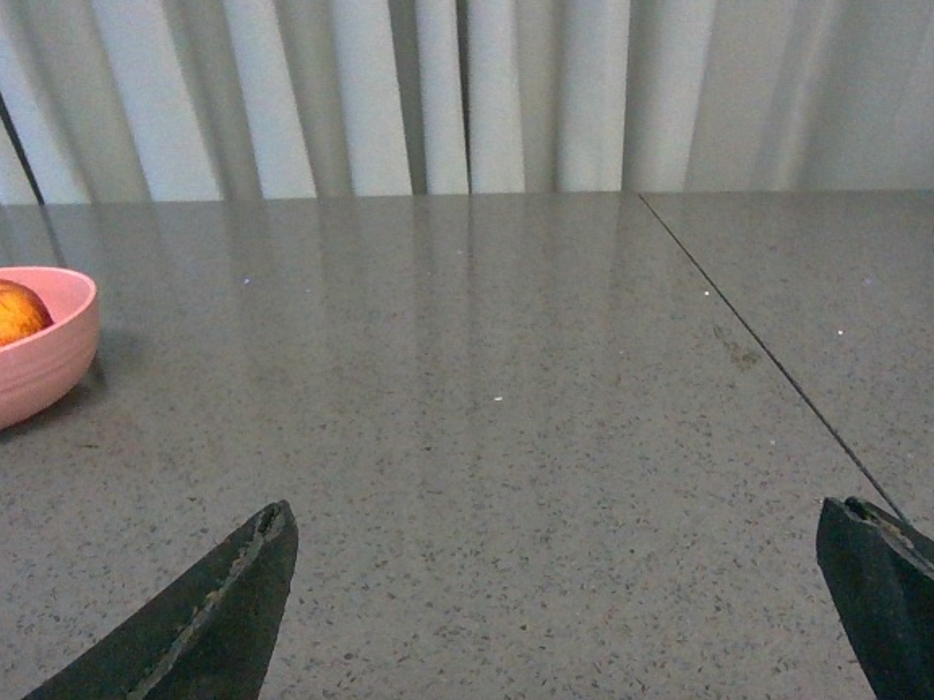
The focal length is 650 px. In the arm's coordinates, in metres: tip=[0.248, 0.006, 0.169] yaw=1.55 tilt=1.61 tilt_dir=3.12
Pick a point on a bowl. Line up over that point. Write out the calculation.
Bowl: at (33, 373)
Where the gripper would land: below the picture
Offset right in the picture ≈ -0.229 m
Offset up in the picture ≈ 0.195 m
Picture right, in the arm's axes = (cos(yaw), sin(yaw)) = (cos(1.55), sin(1.55)) = (0.021, 1.000)
Picture up, in the arm's axes = (-sin(yaw), cos(yaw)) = (-1.000, 0.021)
Move = offset right × picture right + offset up × picture up = -0.229 × (0.021, 1.000) + 0.195 × (-1.000, 0.021) = (-0.200, -0.225) m
Target = tip + move = (0.248, 0.006) + (-0.200, -0.225) = (0.048, -0.219) m
Length of the move = √((-0.200)² + (-0.225)²) = 0.301 m
Lined up before the move (within 0.02 m)? 0.301 ≥ 0.02, so no
